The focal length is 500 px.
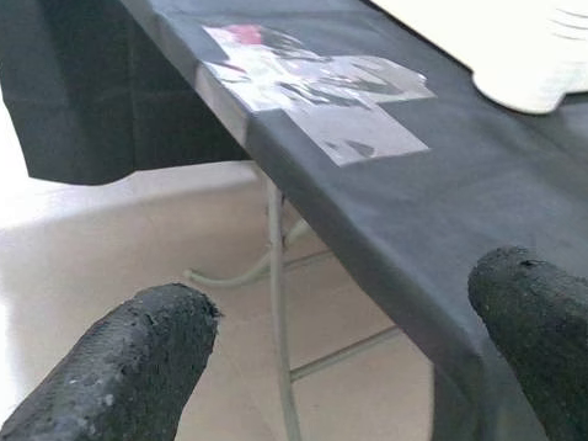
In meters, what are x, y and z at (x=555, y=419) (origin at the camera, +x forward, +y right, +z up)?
(0.074, 0.041, -0.031)

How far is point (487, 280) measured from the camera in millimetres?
101

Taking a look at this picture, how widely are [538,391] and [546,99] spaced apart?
0.948ft

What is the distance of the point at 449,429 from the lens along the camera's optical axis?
182mm

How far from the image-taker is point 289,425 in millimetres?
805

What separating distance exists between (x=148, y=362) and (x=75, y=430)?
0.052 ft

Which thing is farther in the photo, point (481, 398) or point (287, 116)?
point (287, 116)

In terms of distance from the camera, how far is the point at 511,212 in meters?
0.243

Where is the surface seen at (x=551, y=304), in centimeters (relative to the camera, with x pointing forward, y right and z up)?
(7.9, 4.2, -1.4)

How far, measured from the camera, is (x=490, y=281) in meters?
0.100

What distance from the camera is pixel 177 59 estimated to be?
36.4cm

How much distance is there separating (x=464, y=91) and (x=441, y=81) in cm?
1.9

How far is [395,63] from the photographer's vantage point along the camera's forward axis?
37.4cm

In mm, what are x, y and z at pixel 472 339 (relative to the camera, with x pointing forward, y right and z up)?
(175, 64, -43)

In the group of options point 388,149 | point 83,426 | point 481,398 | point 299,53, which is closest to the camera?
point 83,426

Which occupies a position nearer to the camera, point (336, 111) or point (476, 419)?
point (476, 419)

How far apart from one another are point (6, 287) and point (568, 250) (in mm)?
1049

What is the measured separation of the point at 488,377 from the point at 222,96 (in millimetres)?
224

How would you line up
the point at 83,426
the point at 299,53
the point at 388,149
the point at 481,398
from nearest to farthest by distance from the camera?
the point at 83,426 < the point at 481,398 < the point at 388,149 < the point at 299,53

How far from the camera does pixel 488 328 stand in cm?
9.9

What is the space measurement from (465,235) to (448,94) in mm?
156

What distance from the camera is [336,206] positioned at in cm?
23.2

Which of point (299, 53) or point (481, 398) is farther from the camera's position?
point (299, 53)
